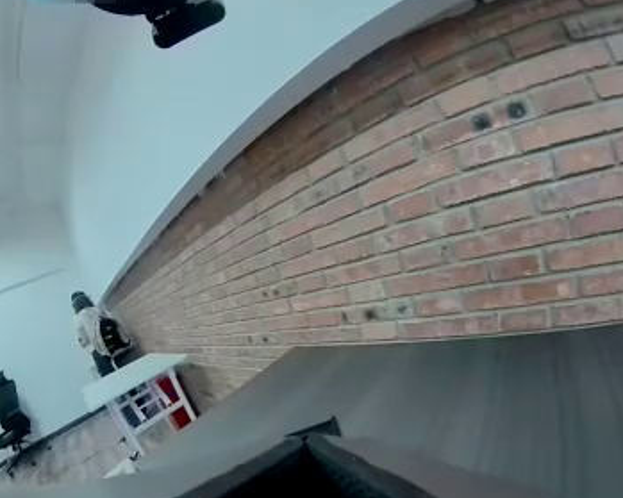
### Range to point 97,261?
200.6 centimeters or so.

### What's the range from the camera to point 463,307?
It's about 54.6 centimeters away.

### Looking at this photo, is point 125,340 or point 486,375 farther from where the picture was taken?
The farther one is point 125,340.

### Report the point-to-point distance between point 97,261 and point 486,375.
roughly 272.5 centimeters

### quick check: point 106,229 or point 461,177 closer to cam?
Point 461,177 is nearer.

### Tell me the distance from the camera to point 448,118.
49.9 centimeters, roughly.

### what's the real distance point 461,177 to point 448,118
roughly 12.2 centimeters

